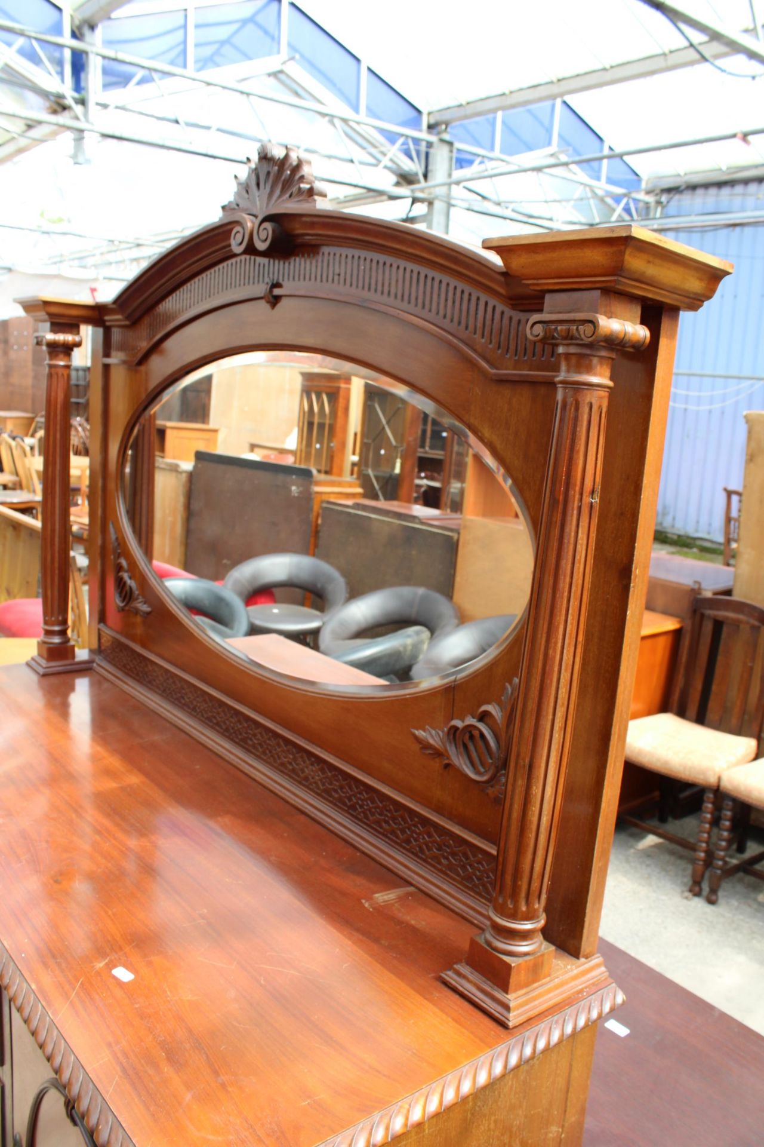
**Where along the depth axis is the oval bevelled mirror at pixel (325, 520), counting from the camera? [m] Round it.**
The oval bevelled mirror at pixel (325, 520) sits about 1.8 m away.

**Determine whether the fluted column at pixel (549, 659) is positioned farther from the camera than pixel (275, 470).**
No

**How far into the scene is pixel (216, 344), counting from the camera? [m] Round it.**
Around 1.8 m.

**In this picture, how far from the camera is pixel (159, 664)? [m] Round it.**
Pixel (159, 664) sits about 2.0 m away.

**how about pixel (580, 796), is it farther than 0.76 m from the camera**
Yes

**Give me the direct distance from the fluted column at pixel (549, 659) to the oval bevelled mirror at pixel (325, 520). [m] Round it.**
Roughly 0.6 m.

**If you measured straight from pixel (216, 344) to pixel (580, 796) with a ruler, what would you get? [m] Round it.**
Close to 0.9 m.

